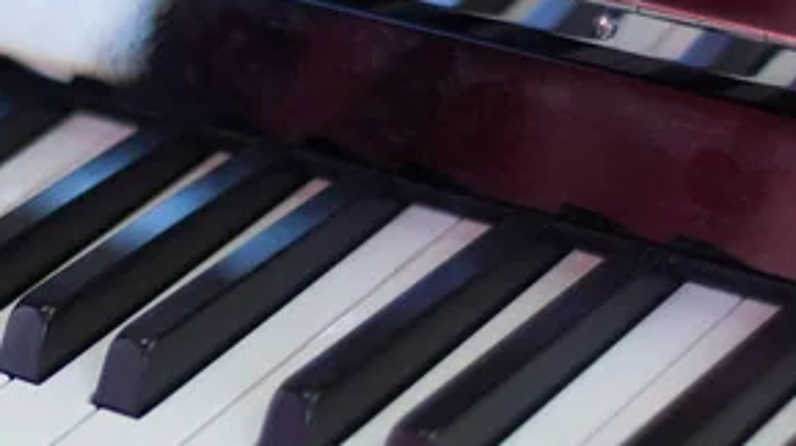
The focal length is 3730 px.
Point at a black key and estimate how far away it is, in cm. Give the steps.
Location: (235, 295)
Endpoints: (95, 400), (378, 194)
Apparent size = sqrt((378 - 95)^2 + (400 - 194)^2) = 350 px
Physical size: about 7.5 cm
Depth = focal length * physical size / apparent size = 3730 * 7.5 / 350 = 79.9 cm
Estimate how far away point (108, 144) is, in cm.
88.1
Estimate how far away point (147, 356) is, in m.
0.776
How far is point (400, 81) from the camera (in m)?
0.827
